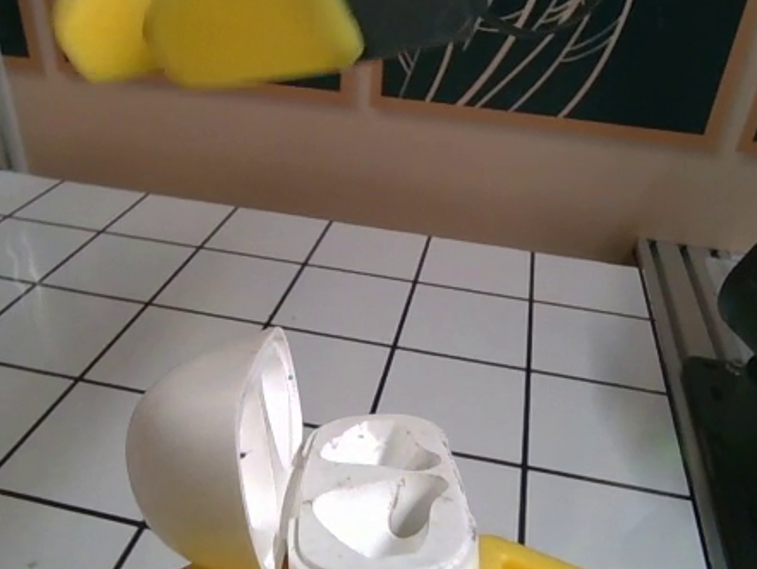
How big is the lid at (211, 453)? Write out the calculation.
Real span ~ 2.4 cm
Edge pixels: (196, 563), (227, 347)
Span in pixels = sqrt((227 - 196)**2 + (563 - 347)**2) = 218 px
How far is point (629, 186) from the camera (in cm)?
66.8
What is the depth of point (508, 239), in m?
0.723
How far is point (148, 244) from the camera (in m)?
0.622
